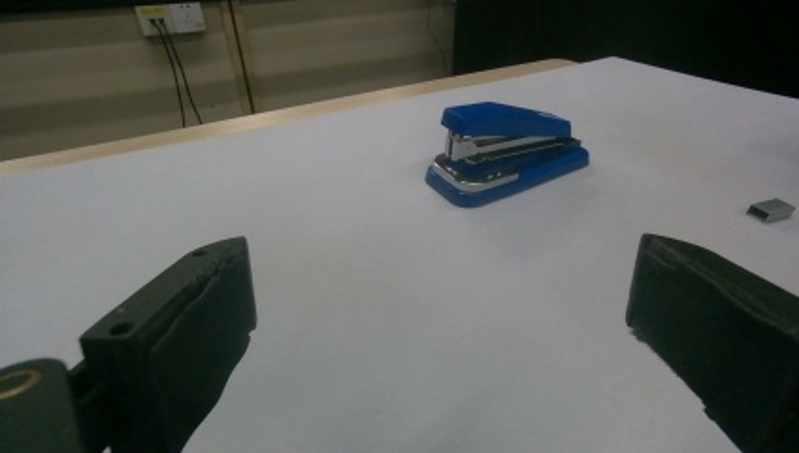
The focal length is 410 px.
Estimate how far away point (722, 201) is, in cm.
29.1
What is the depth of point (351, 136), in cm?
38.2
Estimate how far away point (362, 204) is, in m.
0.290
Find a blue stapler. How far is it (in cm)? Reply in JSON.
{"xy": [511, 148], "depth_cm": 30.3}
